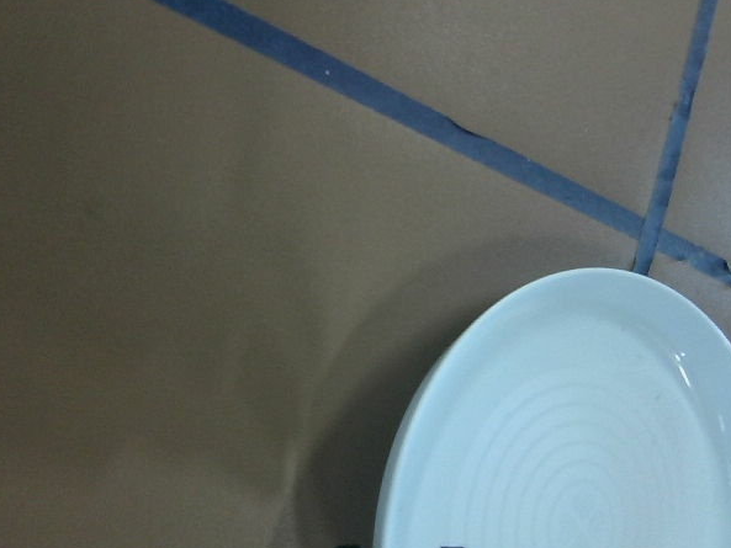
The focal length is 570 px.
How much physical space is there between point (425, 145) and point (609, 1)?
0.336 ft

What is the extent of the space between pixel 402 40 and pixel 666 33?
0.403 feet

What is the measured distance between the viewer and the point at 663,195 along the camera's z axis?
23.7 cm

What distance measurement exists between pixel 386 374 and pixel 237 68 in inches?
4.19

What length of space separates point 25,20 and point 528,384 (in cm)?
19.0

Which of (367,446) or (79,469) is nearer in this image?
(79,469)

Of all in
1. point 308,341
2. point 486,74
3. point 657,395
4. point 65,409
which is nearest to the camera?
point 65,409

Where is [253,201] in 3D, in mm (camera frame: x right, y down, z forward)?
(-34, -22, 172)

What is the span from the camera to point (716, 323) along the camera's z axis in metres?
0.249

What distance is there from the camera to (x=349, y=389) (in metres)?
0.185

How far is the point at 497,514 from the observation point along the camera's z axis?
20.2 centimetres

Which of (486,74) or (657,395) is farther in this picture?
(657,395)

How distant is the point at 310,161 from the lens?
0.586 feet

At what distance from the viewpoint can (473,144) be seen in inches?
7.93

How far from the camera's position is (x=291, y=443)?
0.178 meters

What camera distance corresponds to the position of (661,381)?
23.1 centimetres

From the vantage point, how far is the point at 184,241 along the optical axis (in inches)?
6.48

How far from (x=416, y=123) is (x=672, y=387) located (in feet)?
0.493

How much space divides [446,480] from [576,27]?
0.173 meters

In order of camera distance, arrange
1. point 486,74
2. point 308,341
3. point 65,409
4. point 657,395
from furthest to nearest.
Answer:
1. point 657,395
2. point 486,74
3. point 308,341
4. point 65,409

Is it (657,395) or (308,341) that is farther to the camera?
(657,395)

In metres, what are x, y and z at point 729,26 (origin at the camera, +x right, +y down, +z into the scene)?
(0.159, -0.108, 0.249)

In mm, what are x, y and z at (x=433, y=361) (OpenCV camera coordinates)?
(23, 30, 196)
